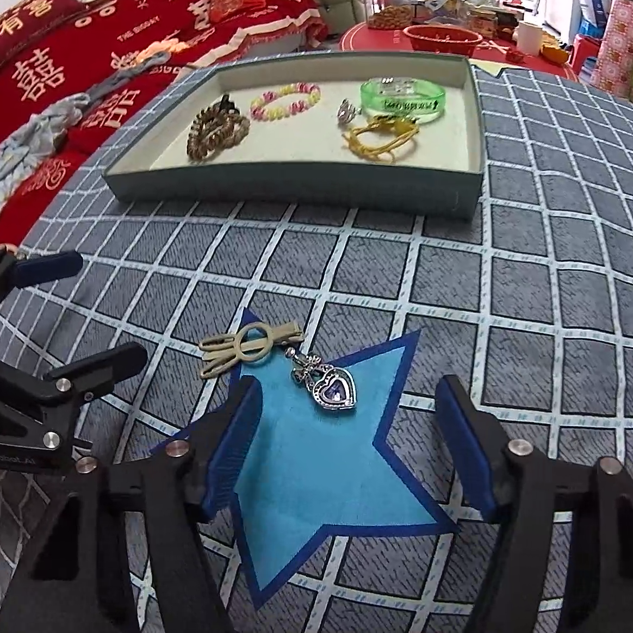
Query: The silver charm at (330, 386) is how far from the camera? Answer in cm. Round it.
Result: 14 centimeters
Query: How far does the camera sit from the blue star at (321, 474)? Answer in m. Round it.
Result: 0.12 meters
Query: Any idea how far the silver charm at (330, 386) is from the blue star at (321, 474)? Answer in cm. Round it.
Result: 4 centimeters
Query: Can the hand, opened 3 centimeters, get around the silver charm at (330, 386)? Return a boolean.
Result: true
